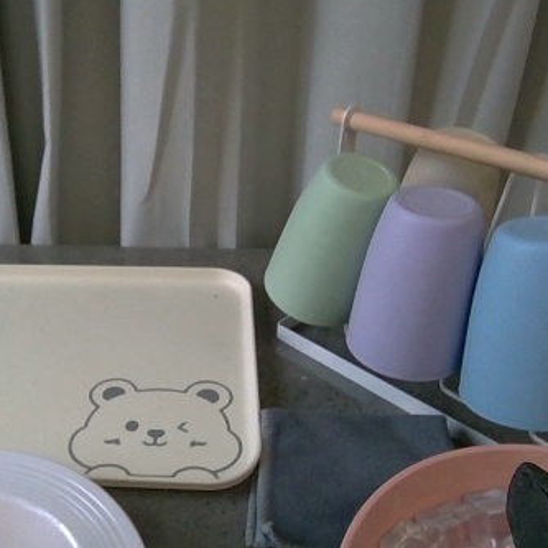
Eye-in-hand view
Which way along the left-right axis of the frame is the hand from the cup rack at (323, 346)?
left
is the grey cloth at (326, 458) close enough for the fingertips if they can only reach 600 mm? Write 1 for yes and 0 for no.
1
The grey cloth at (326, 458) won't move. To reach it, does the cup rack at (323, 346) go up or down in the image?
down
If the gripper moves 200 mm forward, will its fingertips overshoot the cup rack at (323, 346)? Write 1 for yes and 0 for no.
0
